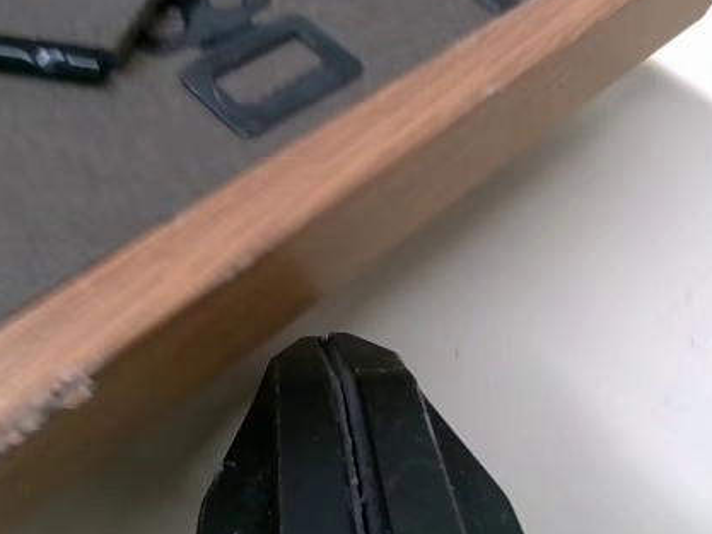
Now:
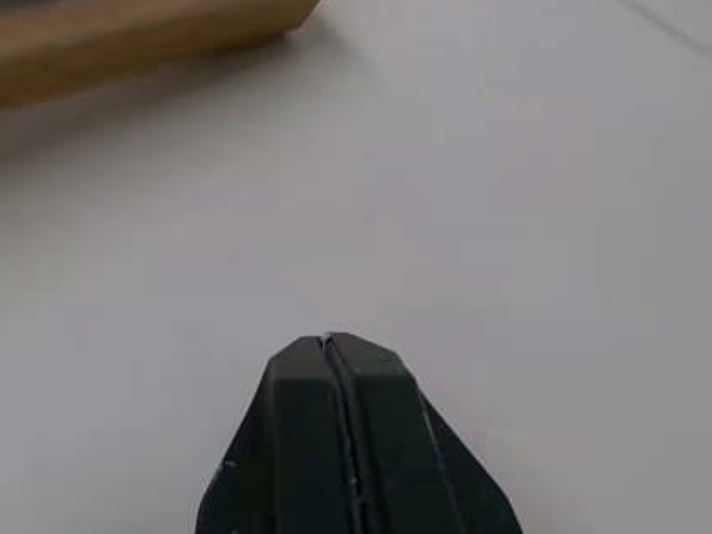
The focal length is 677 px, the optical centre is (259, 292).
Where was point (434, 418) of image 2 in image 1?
on the gripper
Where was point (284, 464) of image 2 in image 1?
on the gripper
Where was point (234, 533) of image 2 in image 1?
on the gripper
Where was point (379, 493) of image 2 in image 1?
on the gripper
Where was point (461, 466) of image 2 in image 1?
on the gripper
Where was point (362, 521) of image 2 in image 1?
on the gripper
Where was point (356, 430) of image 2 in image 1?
on the gripper
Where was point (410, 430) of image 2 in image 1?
on the gripper
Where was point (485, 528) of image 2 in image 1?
on the gripper
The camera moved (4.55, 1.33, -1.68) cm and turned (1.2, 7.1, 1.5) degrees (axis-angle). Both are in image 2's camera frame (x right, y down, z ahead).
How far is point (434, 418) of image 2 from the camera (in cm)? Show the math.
Match in image 1: it moves with the camera, so can't triangulate
Depth ≈ 7.2 cm
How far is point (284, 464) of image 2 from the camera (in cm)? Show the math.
Match in image 1: it moves with the camera, so can't triangulate
Depth ≈ 6.5 cm
